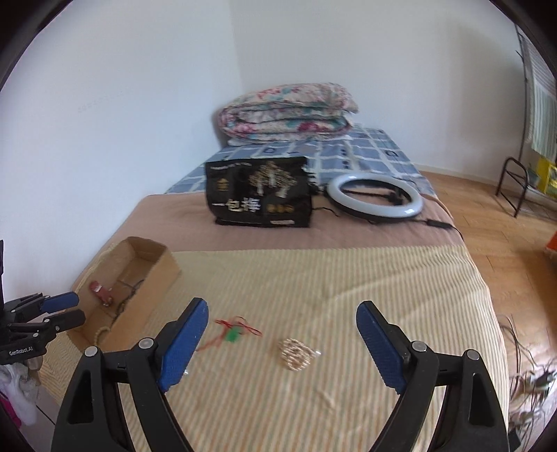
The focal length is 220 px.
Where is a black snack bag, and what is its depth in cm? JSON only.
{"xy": [246, 192], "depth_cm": 44.9}
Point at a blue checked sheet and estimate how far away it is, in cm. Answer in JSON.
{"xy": [368, 150], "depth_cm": 89.4}
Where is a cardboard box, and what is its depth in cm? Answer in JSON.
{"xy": [138, 263], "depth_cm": 41.8}
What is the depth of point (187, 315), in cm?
9.3
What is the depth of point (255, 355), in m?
0.257
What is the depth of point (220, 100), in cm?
108.0
